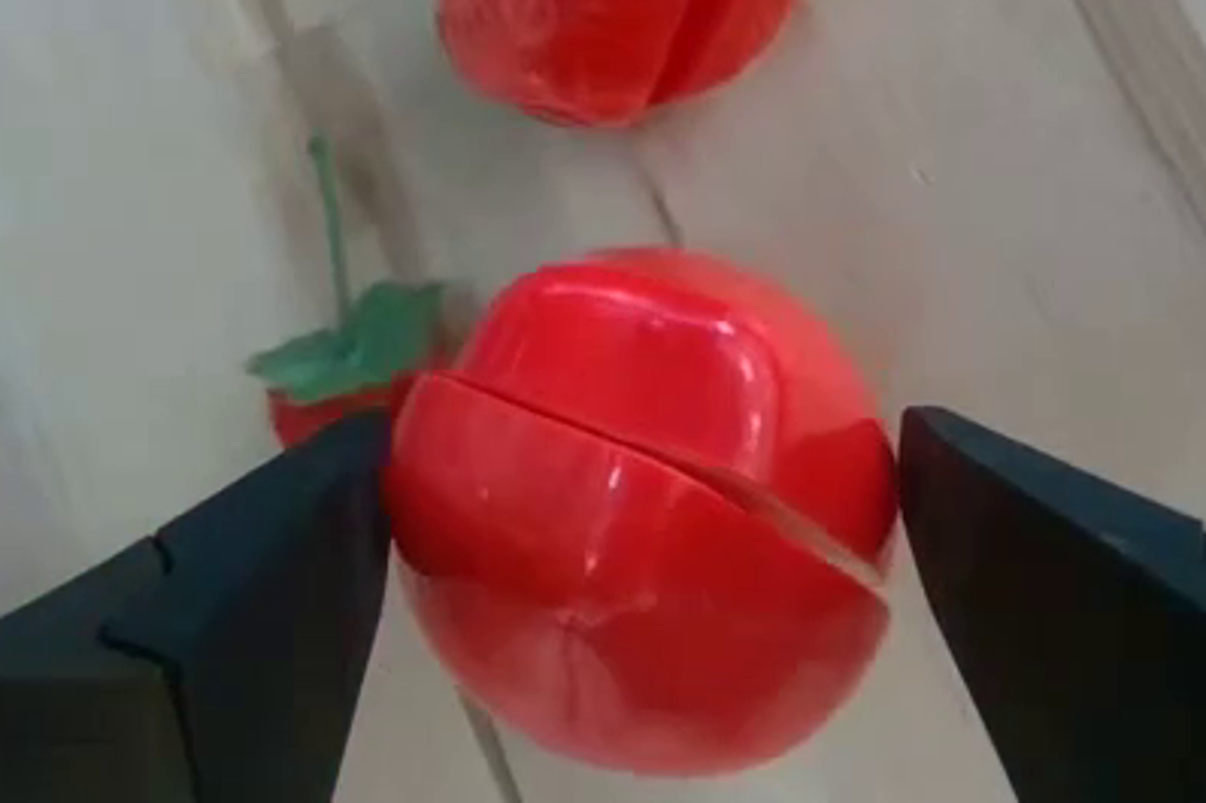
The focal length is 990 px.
Please work out how wide the glossy red fruit located at (640, 477) is. [meters] Reply in plain English. -> The true width of the glossy red fruit located at (640, 477) is 0.054 m.
Seen from the camera, which is farther off, the small toy strawberry located at (337, 374) or the glossy red fruit located at (640, 477)? Reply in plain English. -> Between the small toy strawberry located at (337, 374) and the glossy red fruit located at (640, 477), the one lying at greater depth is the small toy strawberry.
